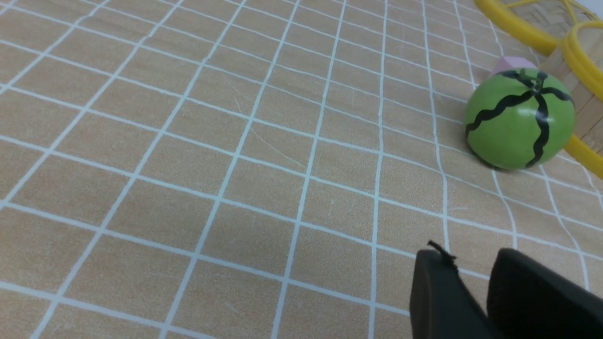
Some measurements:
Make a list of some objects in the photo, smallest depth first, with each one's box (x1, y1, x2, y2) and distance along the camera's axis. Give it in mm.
- pink block: [489, 56, 538, 77], 403 mm
- yellow basket: [475, 0, 599, 56], 544 mm

